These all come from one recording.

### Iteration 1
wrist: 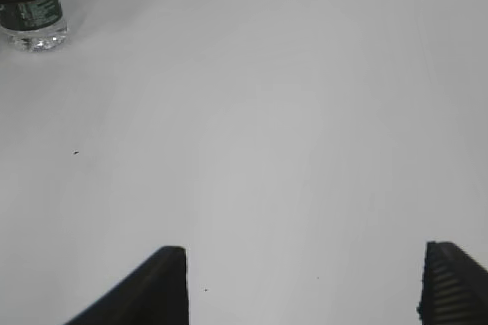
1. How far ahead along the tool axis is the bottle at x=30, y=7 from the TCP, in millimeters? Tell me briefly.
Approx. 377 millimetres.

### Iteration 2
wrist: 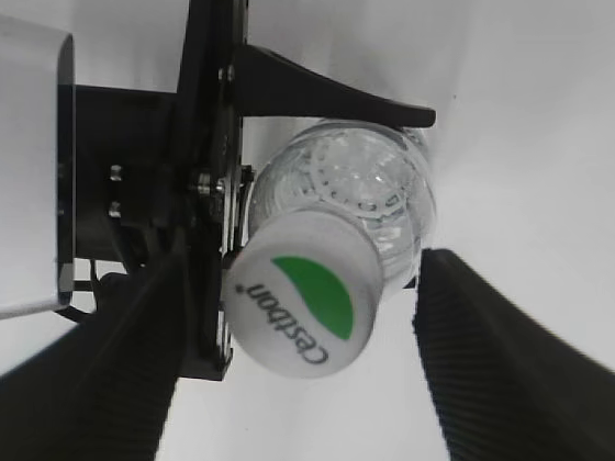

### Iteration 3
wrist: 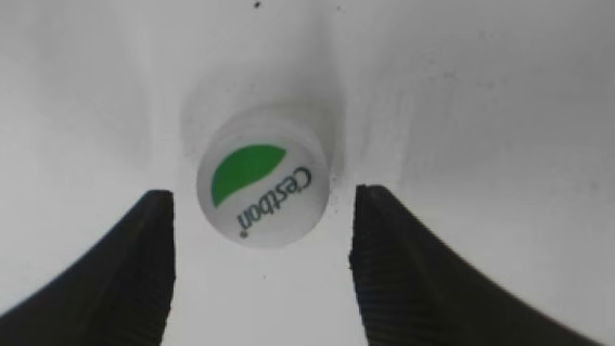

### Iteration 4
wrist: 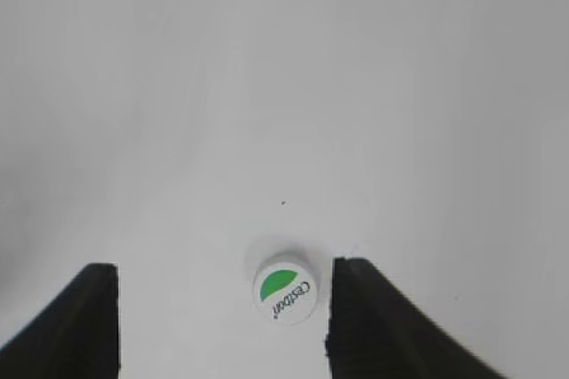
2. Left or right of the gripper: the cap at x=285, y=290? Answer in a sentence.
I'm going with right.
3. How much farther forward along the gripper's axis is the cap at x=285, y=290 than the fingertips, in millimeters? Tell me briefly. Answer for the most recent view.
Approximately 141 millimetres.
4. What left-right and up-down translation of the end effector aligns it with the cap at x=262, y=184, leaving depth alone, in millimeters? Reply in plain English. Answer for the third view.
1 millimetre left and 12 millimetres up to line up with the cap at x=262, y=184.
